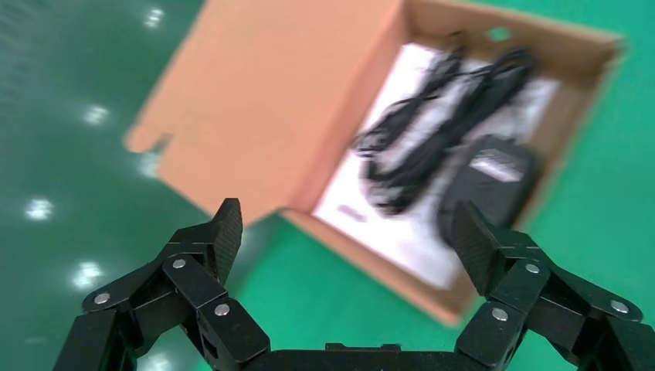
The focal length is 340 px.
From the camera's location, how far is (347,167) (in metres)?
0.37

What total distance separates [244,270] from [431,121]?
269mm

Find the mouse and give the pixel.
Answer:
[487,181]

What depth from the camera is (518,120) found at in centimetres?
29.8

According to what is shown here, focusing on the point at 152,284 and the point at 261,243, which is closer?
the point at 152,284

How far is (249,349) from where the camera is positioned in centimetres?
7.5

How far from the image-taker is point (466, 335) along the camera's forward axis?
78 mm

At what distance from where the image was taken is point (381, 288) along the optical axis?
0.32m

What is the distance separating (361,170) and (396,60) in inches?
4.97

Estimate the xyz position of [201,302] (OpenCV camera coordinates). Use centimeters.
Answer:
(-3.4, 3.0, 8.9)

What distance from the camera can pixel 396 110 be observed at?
1.153 feet

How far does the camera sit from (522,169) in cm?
27.2

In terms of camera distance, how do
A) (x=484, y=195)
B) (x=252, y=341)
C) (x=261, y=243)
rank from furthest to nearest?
1. (x=261, y=243)
2. (x=484, y=195)
3. (x=252, y=341)

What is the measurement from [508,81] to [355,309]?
0.25 m

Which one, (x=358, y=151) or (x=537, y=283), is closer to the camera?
(x=537, y=283)

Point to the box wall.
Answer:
(386, 267)

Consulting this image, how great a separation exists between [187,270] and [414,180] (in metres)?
0.26

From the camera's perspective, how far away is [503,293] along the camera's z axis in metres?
0.09

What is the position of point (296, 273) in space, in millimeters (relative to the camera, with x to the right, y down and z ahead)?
(-35, 91, 368)
